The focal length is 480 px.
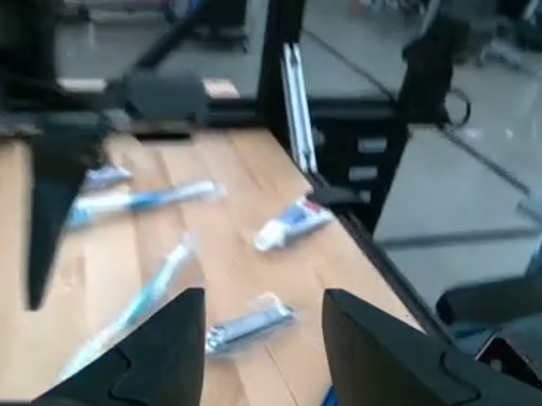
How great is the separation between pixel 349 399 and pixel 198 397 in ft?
0.098

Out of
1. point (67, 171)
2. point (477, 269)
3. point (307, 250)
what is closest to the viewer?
point (67, 171)

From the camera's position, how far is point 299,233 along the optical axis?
44.2cm

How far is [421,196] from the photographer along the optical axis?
211.5 cm

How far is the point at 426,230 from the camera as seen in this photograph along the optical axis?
74.40 inches

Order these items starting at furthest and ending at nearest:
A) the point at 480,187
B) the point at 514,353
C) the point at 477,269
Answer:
the point at 480,187, the point at 477,269, the point at 514,353

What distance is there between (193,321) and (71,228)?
14.00 inches

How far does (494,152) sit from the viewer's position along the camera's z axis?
256.5 cm

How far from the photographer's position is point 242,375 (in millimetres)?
303

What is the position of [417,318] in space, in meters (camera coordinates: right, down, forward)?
(0.112, 0.090, 0.376)

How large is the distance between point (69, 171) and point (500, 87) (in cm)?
386.1

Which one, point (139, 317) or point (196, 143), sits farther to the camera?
point (196, 143)

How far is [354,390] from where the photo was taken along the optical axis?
3.43 inches

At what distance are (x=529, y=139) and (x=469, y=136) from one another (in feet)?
1.152

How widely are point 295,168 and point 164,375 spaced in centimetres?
49.8

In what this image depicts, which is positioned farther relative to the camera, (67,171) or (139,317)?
(139,317)

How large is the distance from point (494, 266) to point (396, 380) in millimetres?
1877

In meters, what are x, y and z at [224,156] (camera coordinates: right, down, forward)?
(-0.055, -0.054, 0.558)

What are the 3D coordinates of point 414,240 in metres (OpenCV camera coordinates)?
(0.529, 0.142, 1.830)

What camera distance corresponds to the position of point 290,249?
1.400ft

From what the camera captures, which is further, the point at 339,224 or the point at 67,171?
the point at 339,224

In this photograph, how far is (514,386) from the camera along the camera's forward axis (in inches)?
2.52

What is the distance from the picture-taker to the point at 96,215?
42.3cm
